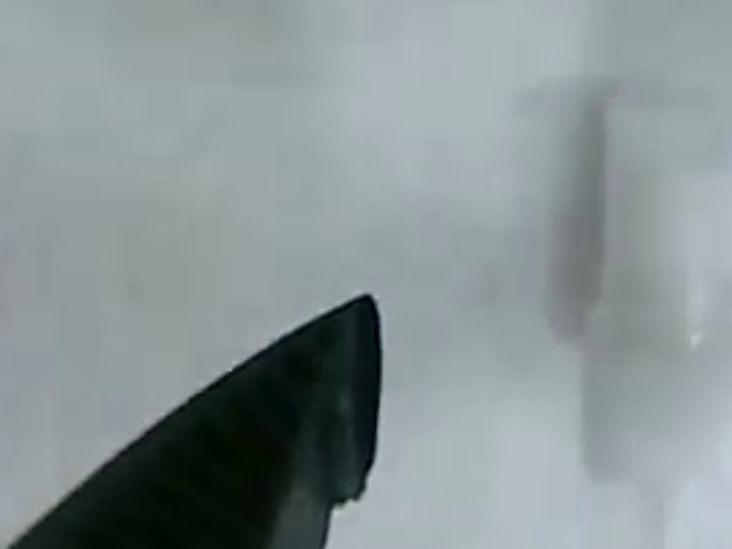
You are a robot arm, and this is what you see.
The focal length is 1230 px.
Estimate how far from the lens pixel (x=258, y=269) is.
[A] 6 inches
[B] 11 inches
A
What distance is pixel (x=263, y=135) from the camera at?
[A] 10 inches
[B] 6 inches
B
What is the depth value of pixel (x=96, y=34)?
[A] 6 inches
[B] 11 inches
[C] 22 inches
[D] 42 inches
A
